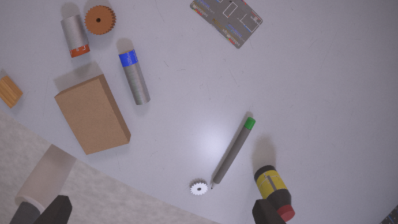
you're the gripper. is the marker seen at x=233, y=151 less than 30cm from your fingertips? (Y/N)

Y.

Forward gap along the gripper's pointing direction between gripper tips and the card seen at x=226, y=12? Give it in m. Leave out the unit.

0.200

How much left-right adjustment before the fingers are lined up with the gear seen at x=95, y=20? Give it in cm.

left by 8.3

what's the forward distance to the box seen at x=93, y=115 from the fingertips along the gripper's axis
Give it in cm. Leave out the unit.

17.5

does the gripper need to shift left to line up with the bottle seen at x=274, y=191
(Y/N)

N.

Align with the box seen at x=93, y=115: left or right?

left

